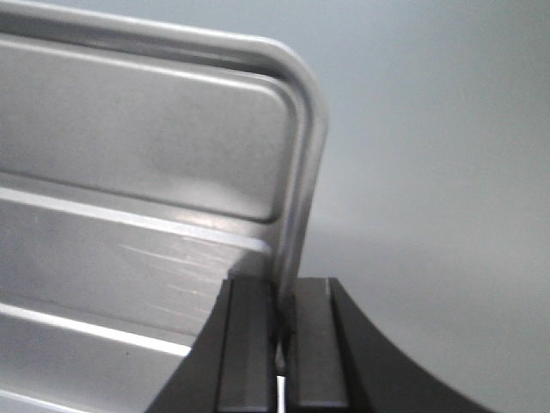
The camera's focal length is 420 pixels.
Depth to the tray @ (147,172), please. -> About 11.4 cm
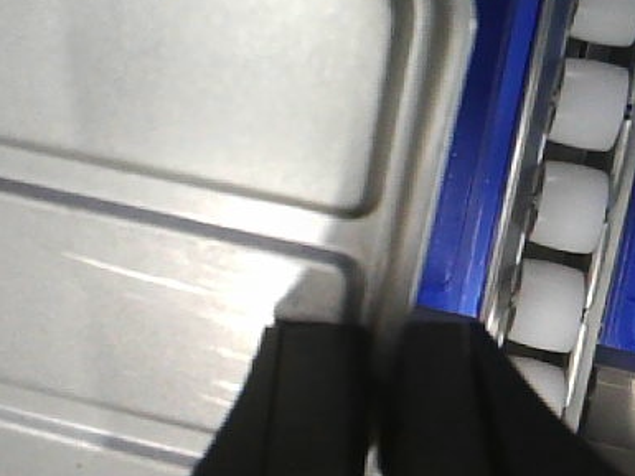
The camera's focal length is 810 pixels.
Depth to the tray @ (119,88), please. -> About 11.9 cm
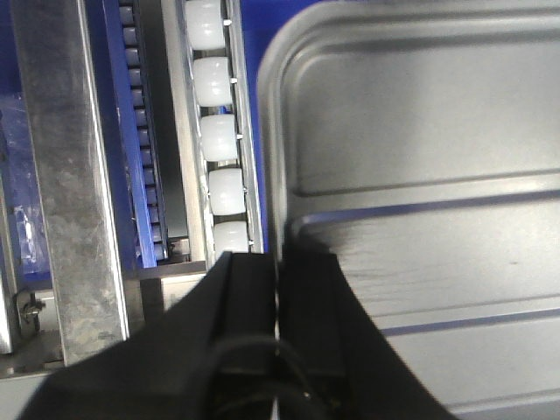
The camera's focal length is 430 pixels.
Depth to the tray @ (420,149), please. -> About 11.7 cm
